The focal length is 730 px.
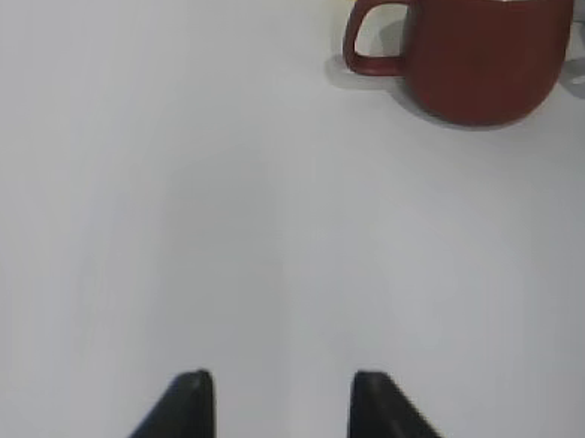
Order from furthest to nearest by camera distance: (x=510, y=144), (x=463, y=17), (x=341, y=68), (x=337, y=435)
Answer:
1. (x=341, y=68)
2. (x=510, y=144)
3. (x=463, y=17)
4. (x=337, y=435)

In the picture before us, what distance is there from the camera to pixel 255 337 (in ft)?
1.071

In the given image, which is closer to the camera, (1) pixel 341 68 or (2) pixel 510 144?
(2) pixel 510 144

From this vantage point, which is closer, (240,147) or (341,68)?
(240,147)

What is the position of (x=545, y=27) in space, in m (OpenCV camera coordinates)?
(0.125, -0.095, 0.374)

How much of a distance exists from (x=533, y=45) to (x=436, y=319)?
151mm

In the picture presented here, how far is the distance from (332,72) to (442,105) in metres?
0.078

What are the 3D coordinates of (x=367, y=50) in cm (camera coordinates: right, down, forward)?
(4.7, -10.7, 46.9)

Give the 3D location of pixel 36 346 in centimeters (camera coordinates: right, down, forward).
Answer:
(-11.4, 5.7, 32.4)

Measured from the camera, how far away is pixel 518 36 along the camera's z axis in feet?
1.223

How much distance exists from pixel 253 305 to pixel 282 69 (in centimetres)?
18.0

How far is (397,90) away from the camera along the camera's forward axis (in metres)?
0.443

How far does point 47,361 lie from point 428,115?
0.246 m

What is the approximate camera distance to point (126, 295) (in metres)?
0.343

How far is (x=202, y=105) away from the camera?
17.18 inches

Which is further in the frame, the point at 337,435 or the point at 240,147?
the point at 240,147

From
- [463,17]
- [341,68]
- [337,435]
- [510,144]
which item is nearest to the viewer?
[337,435]

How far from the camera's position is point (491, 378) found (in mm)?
311

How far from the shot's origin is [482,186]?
1.272 ft

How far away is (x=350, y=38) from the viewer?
41.4 centimetres

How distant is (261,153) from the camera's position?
1.337ft

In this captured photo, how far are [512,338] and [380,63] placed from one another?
18.4 cm

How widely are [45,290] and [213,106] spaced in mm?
152
